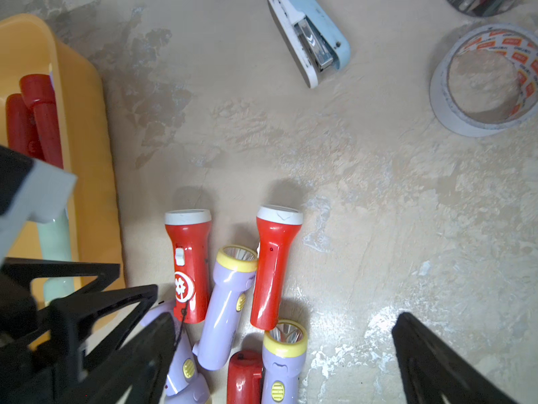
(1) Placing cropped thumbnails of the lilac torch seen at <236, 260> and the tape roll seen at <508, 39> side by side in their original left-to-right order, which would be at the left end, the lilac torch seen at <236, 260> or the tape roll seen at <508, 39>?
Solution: The lilac torch.
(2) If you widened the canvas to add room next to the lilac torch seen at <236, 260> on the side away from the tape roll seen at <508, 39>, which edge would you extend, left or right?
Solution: Left.
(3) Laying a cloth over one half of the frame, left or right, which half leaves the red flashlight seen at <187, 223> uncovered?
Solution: Right.
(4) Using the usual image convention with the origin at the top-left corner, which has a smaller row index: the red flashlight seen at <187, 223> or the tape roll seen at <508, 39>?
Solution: The tape roll.
